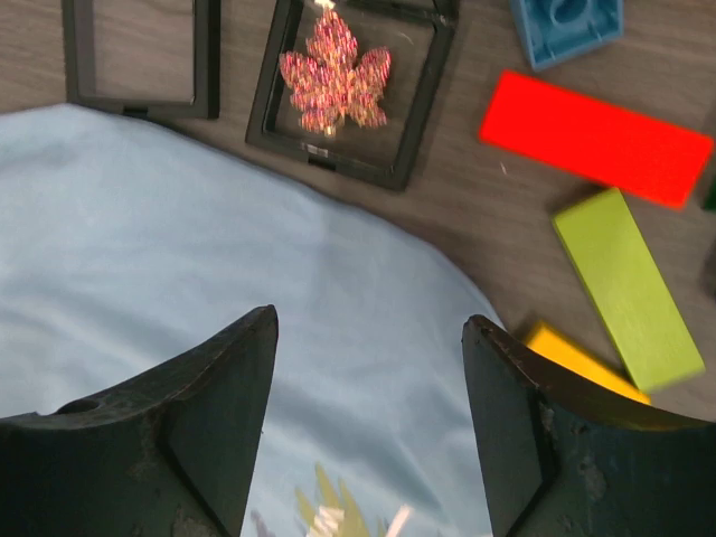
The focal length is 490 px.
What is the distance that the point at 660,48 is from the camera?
167 millimetres

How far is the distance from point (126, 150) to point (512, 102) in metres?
0.17

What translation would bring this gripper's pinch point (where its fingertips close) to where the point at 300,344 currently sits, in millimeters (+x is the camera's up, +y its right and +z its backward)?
(-17, -29, -72)

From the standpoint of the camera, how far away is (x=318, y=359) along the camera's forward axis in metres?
0.22

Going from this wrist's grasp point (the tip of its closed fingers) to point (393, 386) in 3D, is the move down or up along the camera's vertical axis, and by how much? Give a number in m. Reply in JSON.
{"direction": "down", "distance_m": 0.035}

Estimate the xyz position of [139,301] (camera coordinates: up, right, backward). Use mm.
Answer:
(-16, -106, -239)

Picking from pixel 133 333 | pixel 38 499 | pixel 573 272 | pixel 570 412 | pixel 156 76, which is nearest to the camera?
pixel 38 499

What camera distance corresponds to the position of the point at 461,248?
19.7 cm

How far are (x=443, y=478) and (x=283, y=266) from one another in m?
0.12

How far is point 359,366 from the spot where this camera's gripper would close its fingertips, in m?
0.07

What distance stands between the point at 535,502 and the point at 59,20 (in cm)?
26.7

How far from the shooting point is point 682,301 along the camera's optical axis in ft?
0.59

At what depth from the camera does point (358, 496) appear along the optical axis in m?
0.23

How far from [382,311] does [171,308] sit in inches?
4.07

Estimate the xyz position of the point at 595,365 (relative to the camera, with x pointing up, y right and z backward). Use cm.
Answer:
(-3.7, 9.2, -18.2)

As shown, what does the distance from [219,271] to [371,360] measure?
0.264 feet

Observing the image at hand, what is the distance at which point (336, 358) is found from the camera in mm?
218

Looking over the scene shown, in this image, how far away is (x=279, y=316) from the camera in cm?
22.1

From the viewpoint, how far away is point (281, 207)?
0.684 feet

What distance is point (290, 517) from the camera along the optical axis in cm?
24.0

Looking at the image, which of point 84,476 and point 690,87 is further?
point 690,87

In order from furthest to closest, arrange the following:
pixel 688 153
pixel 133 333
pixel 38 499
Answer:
pixel 133 333 > pixel 688 153 > pixel 38 499

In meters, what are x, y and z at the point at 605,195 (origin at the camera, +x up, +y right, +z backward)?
(0.026, 0.089, -0.170)

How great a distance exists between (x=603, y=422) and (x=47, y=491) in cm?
6.9

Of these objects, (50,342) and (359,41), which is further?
(50,342)

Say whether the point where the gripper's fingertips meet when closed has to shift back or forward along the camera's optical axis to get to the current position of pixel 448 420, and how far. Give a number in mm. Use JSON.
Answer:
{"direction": "forward", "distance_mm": 52}
